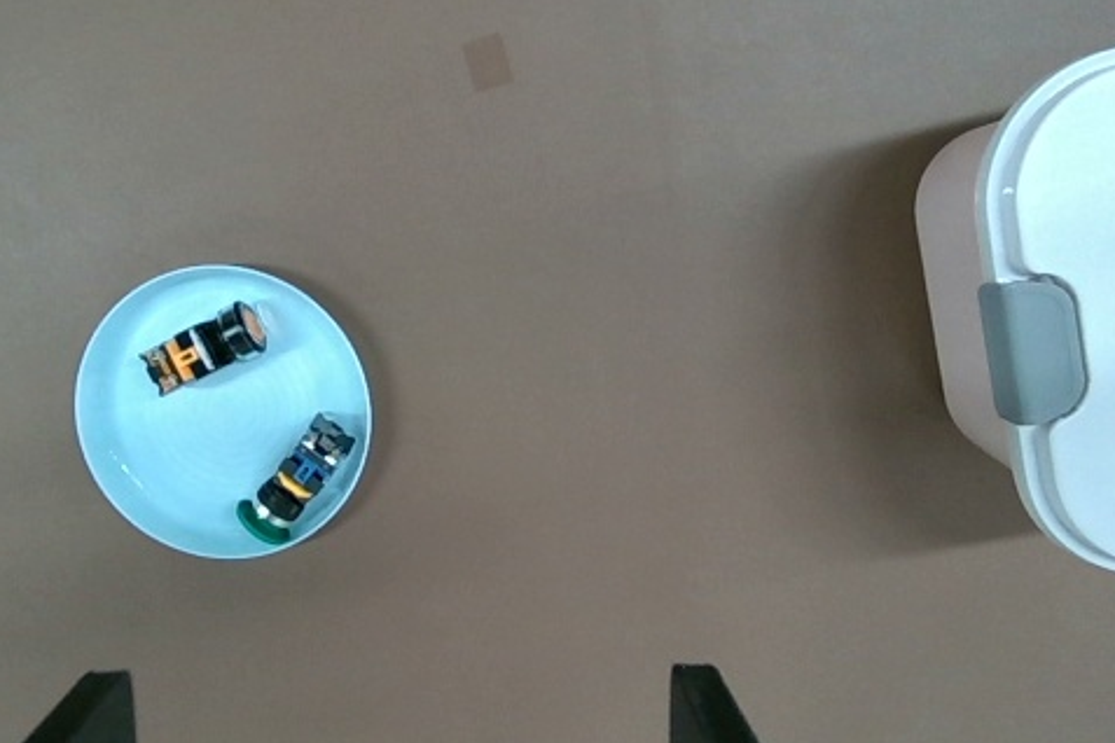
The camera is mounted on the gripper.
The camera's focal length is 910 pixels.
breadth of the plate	19 cm.
